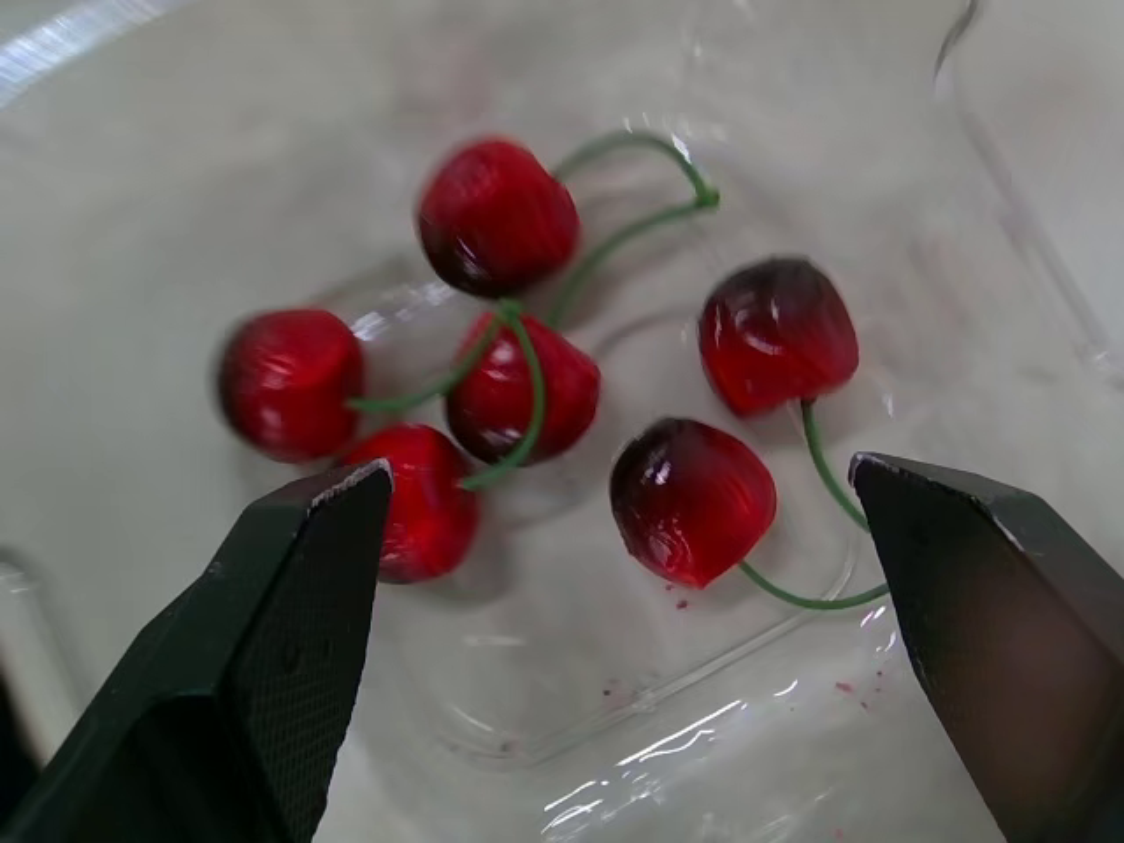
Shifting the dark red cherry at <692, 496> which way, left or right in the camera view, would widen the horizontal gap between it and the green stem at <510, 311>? right
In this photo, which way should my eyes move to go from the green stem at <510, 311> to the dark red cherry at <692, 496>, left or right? right
